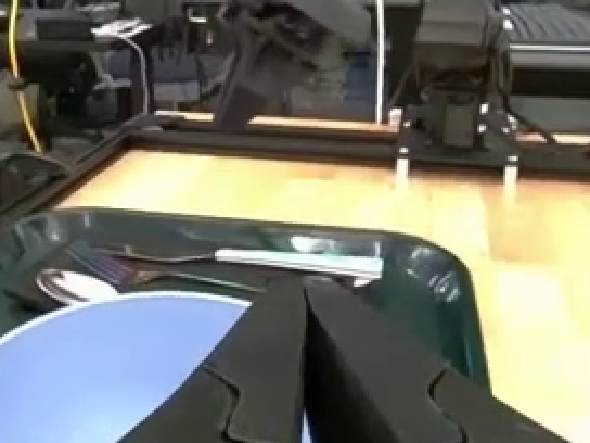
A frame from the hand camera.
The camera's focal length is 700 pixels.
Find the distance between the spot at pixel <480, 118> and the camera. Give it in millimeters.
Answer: 773 mm.
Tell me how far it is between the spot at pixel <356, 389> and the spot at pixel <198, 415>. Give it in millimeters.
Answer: 19 mm.
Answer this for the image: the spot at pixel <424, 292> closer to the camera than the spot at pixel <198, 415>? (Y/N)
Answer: N.
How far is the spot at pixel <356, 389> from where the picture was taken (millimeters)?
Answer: 75 mm.
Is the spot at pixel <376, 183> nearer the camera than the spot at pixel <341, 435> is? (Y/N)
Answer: N.
